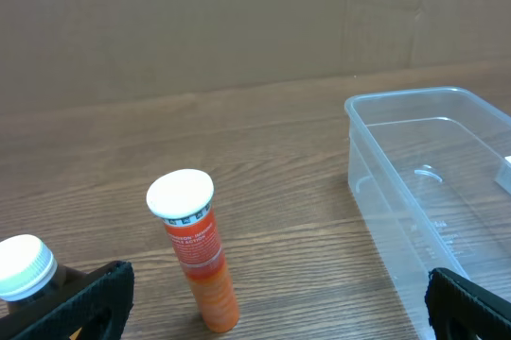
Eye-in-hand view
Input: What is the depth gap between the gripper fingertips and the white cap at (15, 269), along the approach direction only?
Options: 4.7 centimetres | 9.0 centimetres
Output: 4.7 centimetres
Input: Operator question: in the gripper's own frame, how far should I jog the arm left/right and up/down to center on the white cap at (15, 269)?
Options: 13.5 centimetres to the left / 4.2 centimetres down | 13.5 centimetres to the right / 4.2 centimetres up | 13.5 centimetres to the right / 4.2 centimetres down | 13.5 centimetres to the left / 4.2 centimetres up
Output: 13.5 centimetres to the left / 4.2 centimetres down
